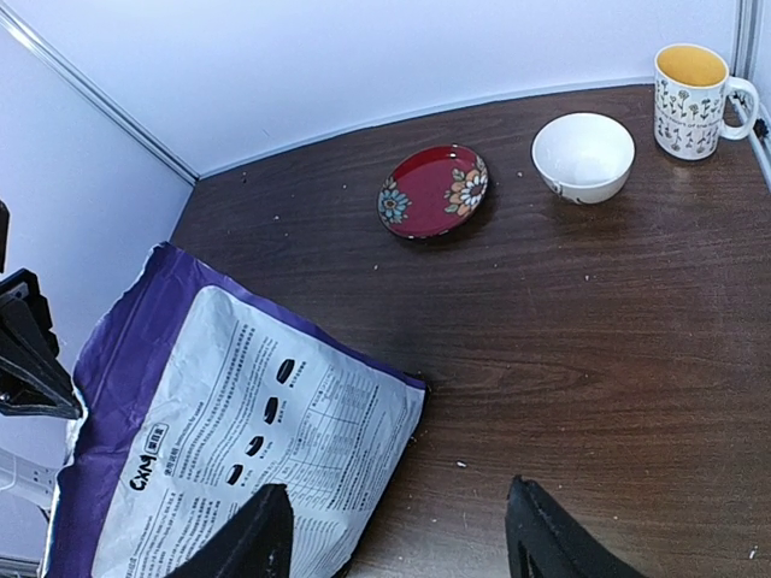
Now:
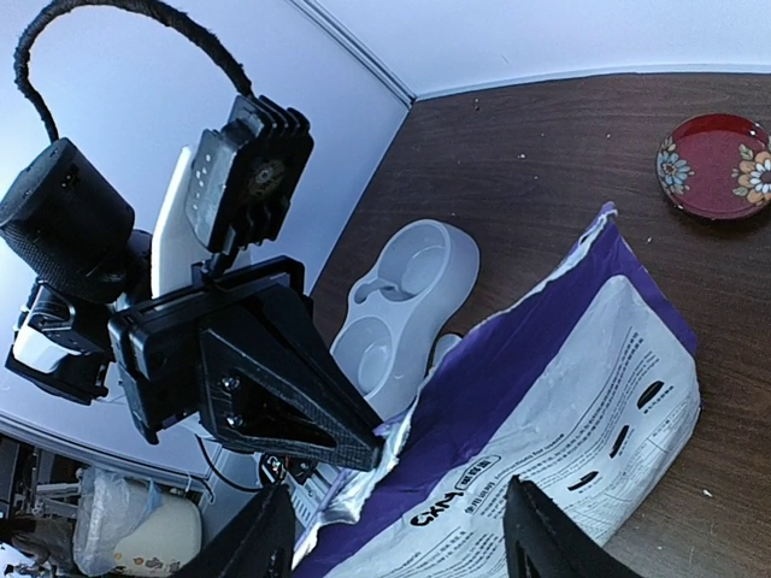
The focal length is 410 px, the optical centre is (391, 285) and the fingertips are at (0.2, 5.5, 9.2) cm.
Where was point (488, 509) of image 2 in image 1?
[184, 473]
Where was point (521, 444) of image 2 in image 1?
[173, 412]
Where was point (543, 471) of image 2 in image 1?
[211, 437]
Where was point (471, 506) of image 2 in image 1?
[167, 469]
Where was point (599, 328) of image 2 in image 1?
[202, 322]
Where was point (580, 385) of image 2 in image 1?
[202, 365]
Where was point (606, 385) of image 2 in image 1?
[225, 364]
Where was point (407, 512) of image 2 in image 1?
[122, 474]
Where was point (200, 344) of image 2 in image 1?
out of view
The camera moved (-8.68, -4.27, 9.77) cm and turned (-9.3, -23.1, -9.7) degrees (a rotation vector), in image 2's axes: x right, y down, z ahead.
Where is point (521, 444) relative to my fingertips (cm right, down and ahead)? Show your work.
In image 1: (173, 412)
Lens distortion: too large to triangulate
Estimated depth ≈ 14.5 cm
Right of the camera ≈ 5.0 cm
Down from the camera ≈ 6.2 cm
Offset = (right, down, depth) − fingertips = (5.0, 6.2, 14.5) − (0.2, 5.5, 9.2) = (4.8, 0.7, 5.3) cm
Between the fingers? no
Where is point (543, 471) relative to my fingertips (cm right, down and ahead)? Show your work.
In image 1: (211, 437)
Lens distortion: too large to triangulate
Estimated depth ≈ 15.6 cm
Right of the camera ≈ 6.6 cm
Down from the camera ≈ 8.0 cm
Offset = (right, down, depth) − fingertips = (6.6, 8.0, 15.6) − (0.2, 5.5, 9.2) = (6.4, 2.5, 6.4) cm
Between the fingers? no
